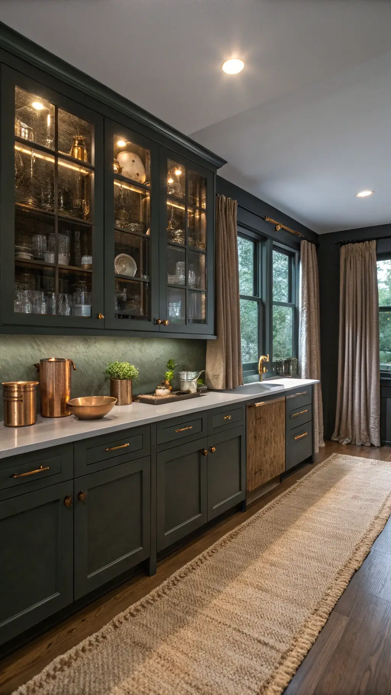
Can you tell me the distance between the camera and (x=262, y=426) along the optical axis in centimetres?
325

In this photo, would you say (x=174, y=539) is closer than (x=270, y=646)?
No

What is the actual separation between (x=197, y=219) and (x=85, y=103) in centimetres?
111

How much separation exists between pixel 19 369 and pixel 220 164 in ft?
7.06

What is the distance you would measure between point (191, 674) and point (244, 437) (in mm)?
1609

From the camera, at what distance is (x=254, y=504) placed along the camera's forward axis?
3.20 meters

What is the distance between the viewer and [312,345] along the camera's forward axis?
5.01 m

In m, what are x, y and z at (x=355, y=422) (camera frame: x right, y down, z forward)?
(2.00, 0.94, 5.10)

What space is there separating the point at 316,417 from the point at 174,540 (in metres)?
3.00

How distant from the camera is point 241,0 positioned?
1.59 meters

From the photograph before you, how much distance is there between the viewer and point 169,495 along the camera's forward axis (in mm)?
2328

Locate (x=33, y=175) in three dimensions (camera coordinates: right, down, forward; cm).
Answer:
(-78, -83, 196)

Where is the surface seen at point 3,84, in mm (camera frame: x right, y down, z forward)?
(-843, -1155, 1791)

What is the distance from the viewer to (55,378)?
214 centimetres

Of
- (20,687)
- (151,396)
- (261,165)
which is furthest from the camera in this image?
(261,165)

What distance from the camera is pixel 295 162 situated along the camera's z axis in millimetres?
3324

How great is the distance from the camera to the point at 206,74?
2.05 meters

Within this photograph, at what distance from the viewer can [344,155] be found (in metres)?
3.20

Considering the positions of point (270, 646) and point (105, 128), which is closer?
point (270, 646)

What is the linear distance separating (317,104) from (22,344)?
7.36 feet

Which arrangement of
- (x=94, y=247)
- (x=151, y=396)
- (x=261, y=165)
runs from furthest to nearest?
(x=261, y=165) → (x=151, y=396) → (x=94, y=247)

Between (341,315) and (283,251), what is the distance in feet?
3.77
